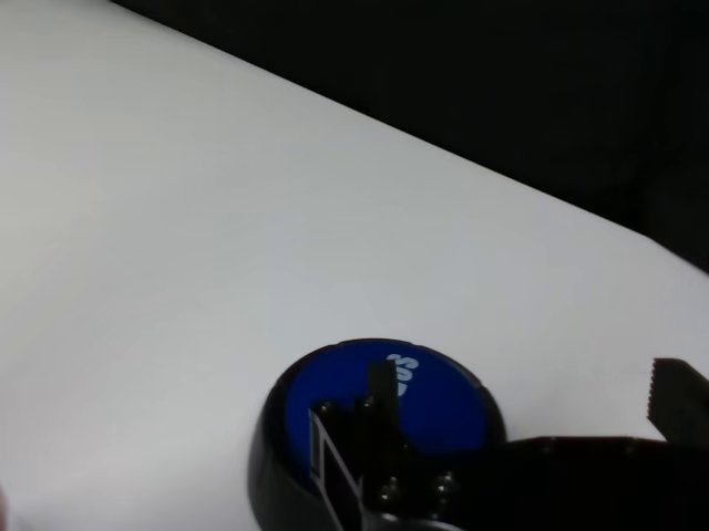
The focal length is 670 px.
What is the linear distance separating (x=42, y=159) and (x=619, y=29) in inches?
13.47

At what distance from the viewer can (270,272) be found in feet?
1.09

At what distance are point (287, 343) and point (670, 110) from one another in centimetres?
23.8

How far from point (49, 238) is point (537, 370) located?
0.815 ft

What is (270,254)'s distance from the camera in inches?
13.57

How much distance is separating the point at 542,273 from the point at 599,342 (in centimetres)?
5.5

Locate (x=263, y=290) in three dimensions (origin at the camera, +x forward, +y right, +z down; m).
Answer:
(0.319, -0.048, 0.008)

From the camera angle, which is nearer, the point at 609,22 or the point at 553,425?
the point at 553,425

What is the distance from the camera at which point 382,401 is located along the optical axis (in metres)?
0.15

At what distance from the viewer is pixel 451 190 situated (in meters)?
0.42

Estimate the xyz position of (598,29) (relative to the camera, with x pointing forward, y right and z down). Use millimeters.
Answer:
(360, 125, -131)

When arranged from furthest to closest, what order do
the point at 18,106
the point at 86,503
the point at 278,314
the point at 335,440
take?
the point at 18,106
the point at 278,314
the point at 86,503
the point at 335,440

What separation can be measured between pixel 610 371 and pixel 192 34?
1.628ft

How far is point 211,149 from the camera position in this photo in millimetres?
443

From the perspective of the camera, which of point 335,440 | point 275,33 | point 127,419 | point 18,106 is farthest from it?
point 275,33

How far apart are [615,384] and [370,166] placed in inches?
8.67

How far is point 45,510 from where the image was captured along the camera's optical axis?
215mm

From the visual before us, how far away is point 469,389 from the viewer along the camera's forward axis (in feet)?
0.73

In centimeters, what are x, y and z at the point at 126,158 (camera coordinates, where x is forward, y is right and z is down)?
(42.4, -15.0, -7.3)

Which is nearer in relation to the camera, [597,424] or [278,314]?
[597,424]

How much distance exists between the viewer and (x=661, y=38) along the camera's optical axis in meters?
0.35

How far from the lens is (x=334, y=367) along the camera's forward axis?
22.5 centimetres

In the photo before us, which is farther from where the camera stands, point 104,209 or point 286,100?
point 286,100
